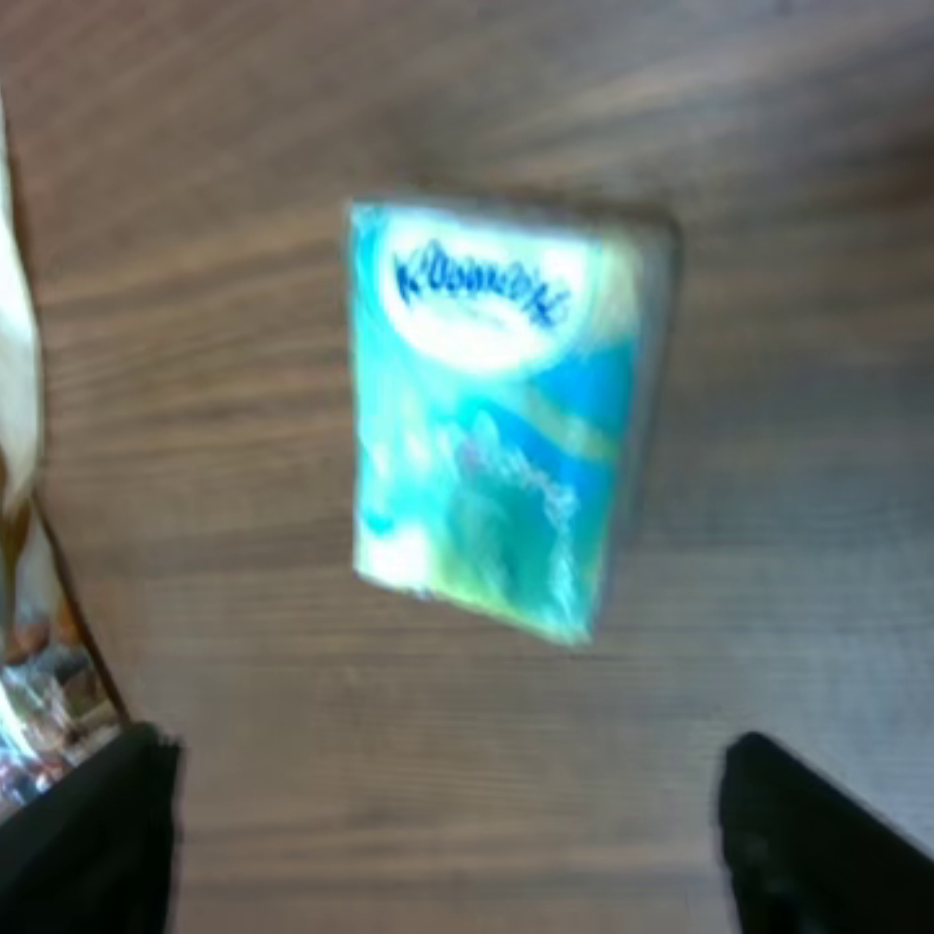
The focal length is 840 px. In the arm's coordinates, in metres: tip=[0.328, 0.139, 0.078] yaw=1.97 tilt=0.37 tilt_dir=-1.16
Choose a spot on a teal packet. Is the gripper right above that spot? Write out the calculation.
Teal packet: at (509, 297)
Going straight down, the gripper lands at: (593, 534)
Gap right in the image ≈ -0.016 m
Gap up in the image ≈ 0.040 m
Image right, in the arm's axes = (cos(yaw), sin(yaw)) = (cos(1.97), sin(1.97)) = (-0.389, 0.921)
Image up, in the arm's axes = (-sin(yaw), cos(yaw)) = (-0.921, -0.389)
Move = gap right · image right + gap up · image up = -0.016 · (-0.389, 0.921) + 0.040 · (-0.921, -0.389) = (-0.031, -0.030) m
Goal = tip + move = (0.328, 0.139) + (-0.031, -0.030) = (0.297, 0.109) m
Length of the move = √((-0.031)² + (-0.030)²) = 0.043 m
Lined up (within 0.02 m)? 0.043 ≥ 0.02, so no
